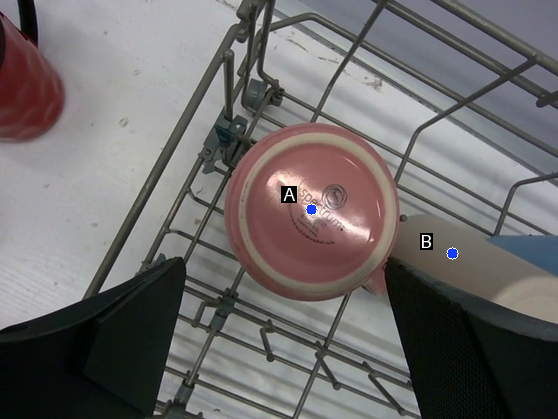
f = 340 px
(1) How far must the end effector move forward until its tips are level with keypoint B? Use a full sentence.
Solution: The approach depth from the fingertips to keypoint B is about 33 mm.
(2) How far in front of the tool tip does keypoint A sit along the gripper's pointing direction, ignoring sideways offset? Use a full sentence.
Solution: The axial distance from the jaws to keypoint A is 22 mm.
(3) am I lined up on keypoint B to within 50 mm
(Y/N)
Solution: N
